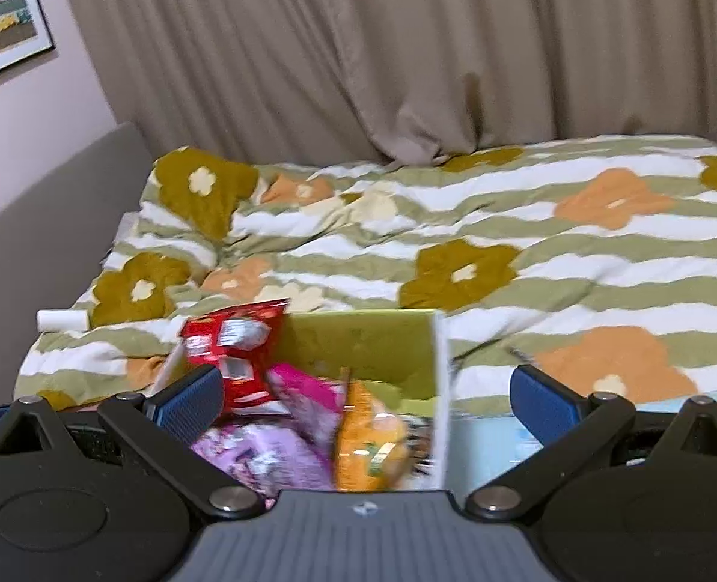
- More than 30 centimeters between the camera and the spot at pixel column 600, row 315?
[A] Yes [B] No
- A
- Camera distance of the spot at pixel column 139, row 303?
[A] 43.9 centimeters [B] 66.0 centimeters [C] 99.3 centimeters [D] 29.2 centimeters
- C
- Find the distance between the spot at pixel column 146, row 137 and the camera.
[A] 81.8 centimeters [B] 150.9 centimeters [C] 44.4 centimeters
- B
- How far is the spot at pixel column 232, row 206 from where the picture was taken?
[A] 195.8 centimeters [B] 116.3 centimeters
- B
